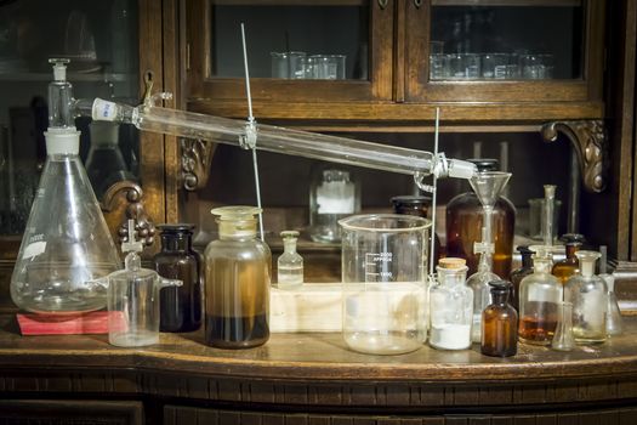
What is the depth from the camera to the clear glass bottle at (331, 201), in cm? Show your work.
Edge pixels: (334, 168), (334, 242)
Real size across the view ~ 17.1 cm
Apparent size = 242 - 168 = 74 px
Focal length ~ 950 px
Distance from the camera = focal length * real size / apparent size = 950 * 17.1 / 74 = 219.5 cm
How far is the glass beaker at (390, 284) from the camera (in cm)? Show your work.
Edge pixels: (385, 213), (385, 354)
Real size across the view ~ 25.2 cm
Apparent size = 354 - 213 = 141 px
Distance from the camera = focal length * real size / apparent size = 950 * 25.2 / 141 = 169.8 cm
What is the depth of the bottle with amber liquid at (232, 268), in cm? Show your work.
Edge pixels: (236, 205), (236, 348)
Real size across the view ~ 25.0 cm
Apparent size = 348 - 205 = 143 px
Distance from the camera = focal length * real size / apparent size = 950 * 25.0 / 143 = 166.1 cm
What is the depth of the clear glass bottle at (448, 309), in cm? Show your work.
Edge pixels: (452, 257), (450, 350)
Real size across the view ~ 16.2 cm
Apparent size = sqrt((452 - 450)**2 + (350 - 257)**2) = 93 px
Distance from the camera = focal length * real size / apparent size = 950 * 16.2 / 93 = 165.5 cm
